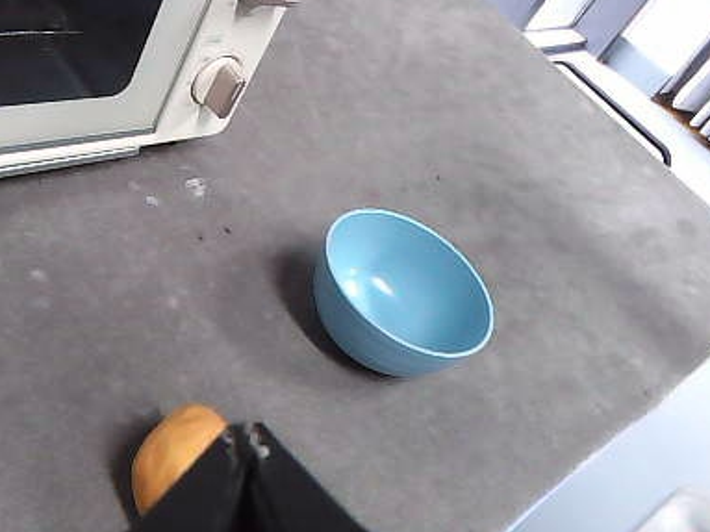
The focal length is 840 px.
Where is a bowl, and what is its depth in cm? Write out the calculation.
Location: (401, 293)
Endpoints: (355, 210), (435, 369)
Size in pixels = √((435 − 355)² + (369 − 210)²) = 178 px
Physical size ≈ 11.7 cm
Distance = focal length × physical size ÷ size in pixels = 840 × 11.7 ÷ 178 = 55.2 cm
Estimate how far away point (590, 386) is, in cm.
62.7
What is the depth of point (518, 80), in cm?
93.9
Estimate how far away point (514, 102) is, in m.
0.90
